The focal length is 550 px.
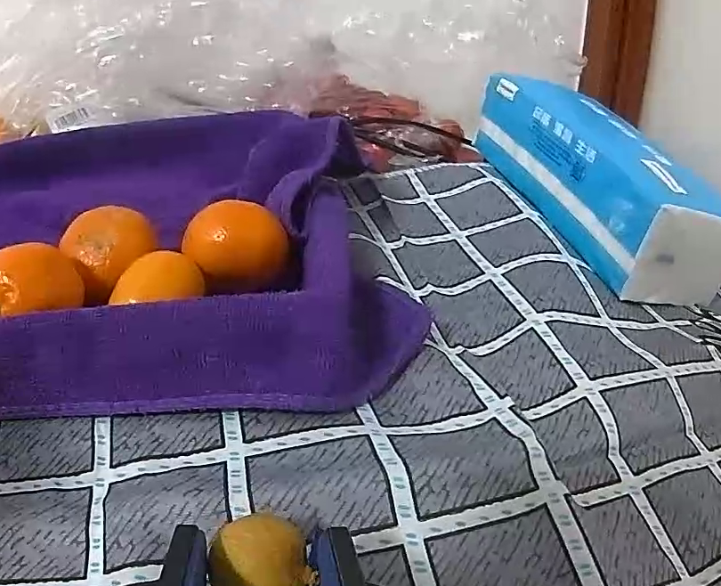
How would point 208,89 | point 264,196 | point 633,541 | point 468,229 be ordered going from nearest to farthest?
point 633,541 < point 264,196 < point 468,229 < point 208,89

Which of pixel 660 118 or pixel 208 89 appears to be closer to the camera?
pixel 208 89

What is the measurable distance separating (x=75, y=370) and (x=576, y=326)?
0.18 metres

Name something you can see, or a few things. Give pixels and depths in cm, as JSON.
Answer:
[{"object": "blue tissue pack", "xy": [599, 191], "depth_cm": 24.4}, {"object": "purple towel", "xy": [74, 351], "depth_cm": 15.0}, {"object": "checked bedspread", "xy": [608, 467], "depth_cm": 15.7}]

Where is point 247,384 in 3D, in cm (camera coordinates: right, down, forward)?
(-3.4, 2.7, 16.1)

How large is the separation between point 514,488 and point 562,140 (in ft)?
0.63

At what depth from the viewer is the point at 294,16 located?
37.2 cm

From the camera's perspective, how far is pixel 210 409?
0.536ft

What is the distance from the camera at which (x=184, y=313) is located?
0.15m

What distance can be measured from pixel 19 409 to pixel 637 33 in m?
0.60

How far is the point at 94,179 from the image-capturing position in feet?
1.00

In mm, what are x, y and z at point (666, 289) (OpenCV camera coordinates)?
(152, -9, 243)

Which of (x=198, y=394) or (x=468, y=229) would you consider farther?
(x=468, y=229)

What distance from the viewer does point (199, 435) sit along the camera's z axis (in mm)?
156

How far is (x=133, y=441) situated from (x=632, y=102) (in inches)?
22.41

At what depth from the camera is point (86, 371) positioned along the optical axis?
152 millimetres

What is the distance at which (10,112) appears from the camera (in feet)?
1.15

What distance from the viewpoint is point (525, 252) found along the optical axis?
0.817ft
